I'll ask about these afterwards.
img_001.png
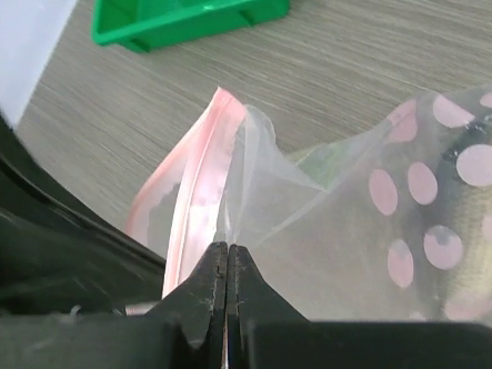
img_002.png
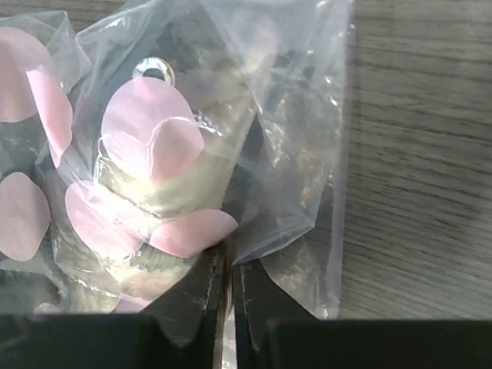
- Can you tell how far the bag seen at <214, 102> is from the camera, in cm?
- Roughly 13.3 cm.
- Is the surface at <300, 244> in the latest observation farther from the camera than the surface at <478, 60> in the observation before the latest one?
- Nope.
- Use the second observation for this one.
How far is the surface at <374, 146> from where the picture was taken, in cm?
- Roughly 11.4 cm.
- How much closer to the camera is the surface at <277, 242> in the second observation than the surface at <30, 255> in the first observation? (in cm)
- 3.8 cm.
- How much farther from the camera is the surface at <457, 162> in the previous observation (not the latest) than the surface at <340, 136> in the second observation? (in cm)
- 23.1 cm.
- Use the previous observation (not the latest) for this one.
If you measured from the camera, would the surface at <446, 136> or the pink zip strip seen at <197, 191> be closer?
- The pink zip strip seen at <197, 191>.
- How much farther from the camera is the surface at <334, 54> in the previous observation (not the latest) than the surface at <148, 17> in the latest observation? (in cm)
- 28.6 cm.
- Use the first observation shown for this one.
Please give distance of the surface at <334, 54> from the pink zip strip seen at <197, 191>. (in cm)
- Roughly 32.0 cm.
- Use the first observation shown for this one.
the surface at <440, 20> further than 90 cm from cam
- Nope.
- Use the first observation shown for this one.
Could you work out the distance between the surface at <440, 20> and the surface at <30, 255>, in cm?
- Roughly 37.0 cm.
